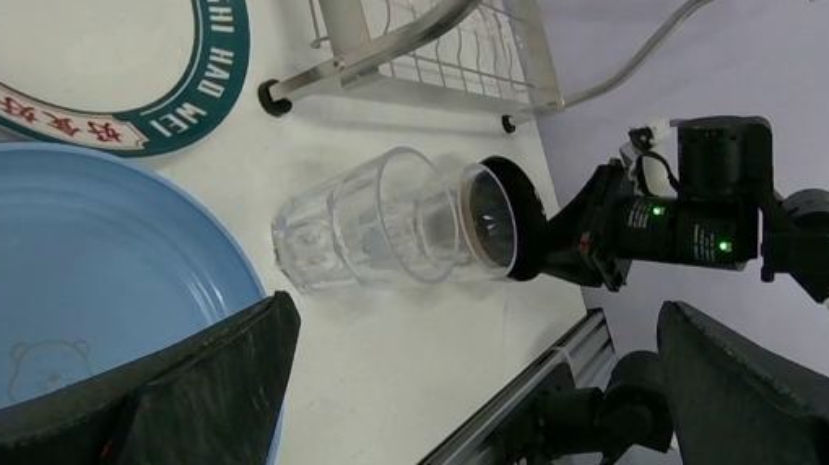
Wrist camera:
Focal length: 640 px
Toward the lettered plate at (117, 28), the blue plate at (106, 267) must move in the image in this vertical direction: up.
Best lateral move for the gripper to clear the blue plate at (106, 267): right.
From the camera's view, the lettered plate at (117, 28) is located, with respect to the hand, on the left.
